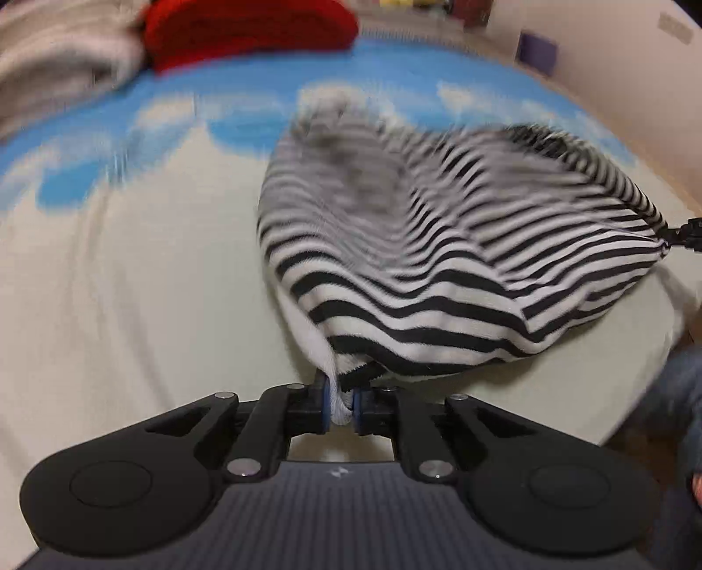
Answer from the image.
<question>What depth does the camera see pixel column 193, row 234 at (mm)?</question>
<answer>278 mm</answer>
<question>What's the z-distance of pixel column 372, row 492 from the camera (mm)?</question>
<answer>53 mm</answer>
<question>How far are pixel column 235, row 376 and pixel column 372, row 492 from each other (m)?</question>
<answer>0.169 m</answer>
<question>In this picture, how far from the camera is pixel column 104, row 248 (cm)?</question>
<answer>25.9 cm</answer>
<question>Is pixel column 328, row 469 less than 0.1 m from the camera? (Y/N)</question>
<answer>Y</answer>
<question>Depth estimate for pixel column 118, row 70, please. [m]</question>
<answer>0.506 m</answer>
